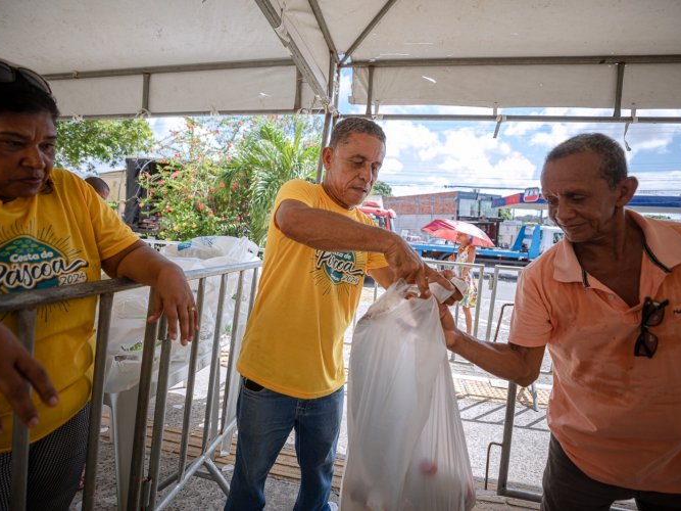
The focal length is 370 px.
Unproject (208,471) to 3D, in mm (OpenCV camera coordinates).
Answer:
(-837, 1372, 2338)

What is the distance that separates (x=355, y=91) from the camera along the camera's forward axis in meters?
3.35

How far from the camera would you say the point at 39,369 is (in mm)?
709

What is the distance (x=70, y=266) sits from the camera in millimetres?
1165

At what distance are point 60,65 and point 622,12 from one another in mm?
4885

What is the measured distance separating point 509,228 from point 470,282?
18.1 meters

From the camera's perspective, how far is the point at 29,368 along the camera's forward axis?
70cm

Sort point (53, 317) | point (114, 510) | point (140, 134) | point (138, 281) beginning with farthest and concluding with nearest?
point (140, 134) → point (114, 510) → point (138, 281) → point (53, 317)

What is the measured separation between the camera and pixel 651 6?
234 cm

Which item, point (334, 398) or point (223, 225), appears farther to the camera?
point (223, 225)

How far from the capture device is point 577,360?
4.77 feet

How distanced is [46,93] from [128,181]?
1300cm

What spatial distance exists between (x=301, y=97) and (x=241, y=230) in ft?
18.6

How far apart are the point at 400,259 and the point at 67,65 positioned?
14.1 feet

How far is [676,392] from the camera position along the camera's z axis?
1.32 m

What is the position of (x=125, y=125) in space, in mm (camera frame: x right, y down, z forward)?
(-7325, -4430, 12487)

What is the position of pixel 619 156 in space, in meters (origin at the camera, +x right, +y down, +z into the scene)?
(1.07, -0.38, 1.42)

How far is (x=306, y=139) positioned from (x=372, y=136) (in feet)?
25.8

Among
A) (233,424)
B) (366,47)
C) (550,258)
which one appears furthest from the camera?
(366,47)

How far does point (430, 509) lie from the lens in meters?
1.26

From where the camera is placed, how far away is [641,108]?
291 centimetres

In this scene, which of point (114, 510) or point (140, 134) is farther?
point (140, 134)

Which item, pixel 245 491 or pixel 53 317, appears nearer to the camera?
pixel 53 317
